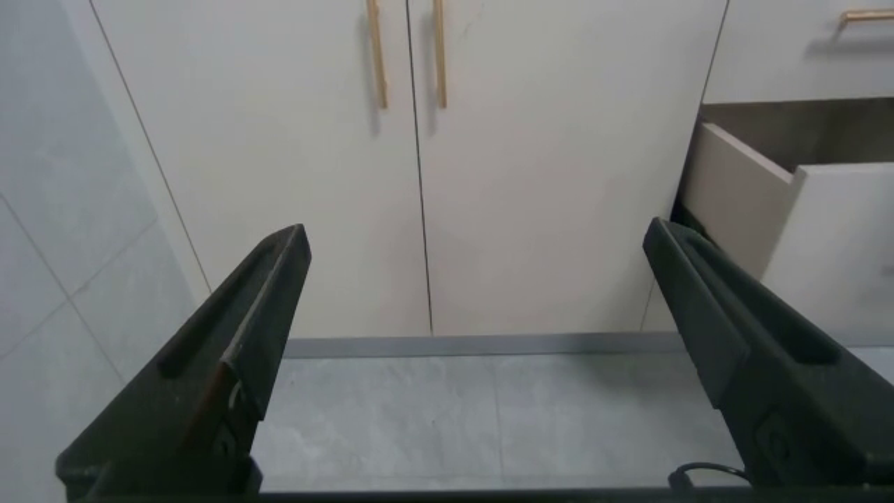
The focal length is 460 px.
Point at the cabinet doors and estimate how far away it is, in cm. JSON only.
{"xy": [405, 126], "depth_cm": 64.8}
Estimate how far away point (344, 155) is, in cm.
67.4
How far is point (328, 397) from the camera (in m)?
0.929
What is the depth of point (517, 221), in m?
0.746
